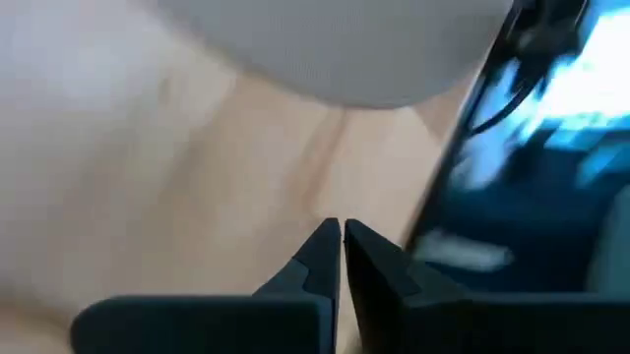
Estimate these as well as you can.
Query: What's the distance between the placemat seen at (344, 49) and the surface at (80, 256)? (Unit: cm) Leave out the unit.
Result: 14.4
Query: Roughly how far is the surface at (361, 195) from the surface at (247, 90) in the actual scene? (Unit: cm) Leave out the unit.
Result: 8.3
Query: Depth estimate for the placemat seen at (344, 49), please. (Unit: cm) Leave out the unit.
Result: 16.4
